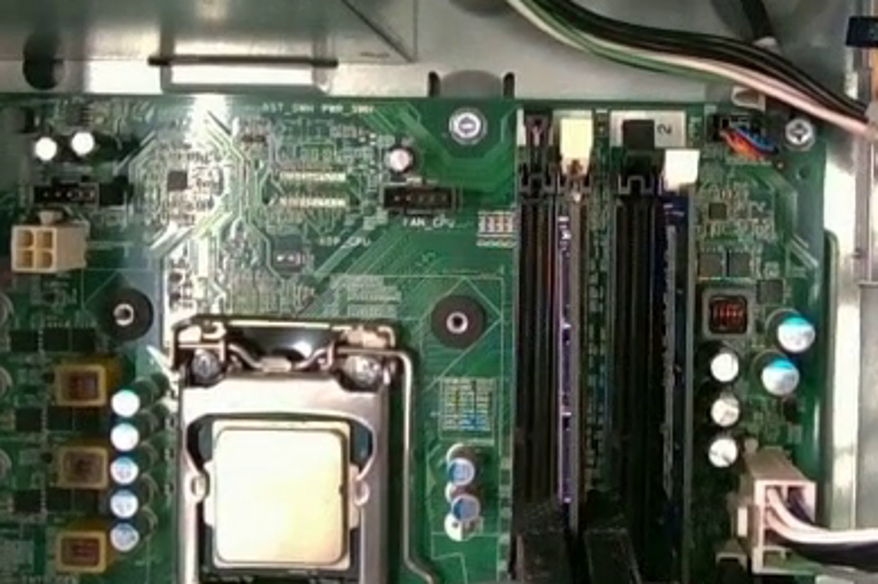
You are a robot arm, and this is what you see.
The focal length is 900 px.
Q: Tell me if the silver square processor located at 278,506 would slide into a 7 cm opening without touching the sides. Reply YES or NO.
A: YES
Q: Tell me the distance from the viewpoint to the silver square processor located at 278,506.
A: Approx. 19.3 cm
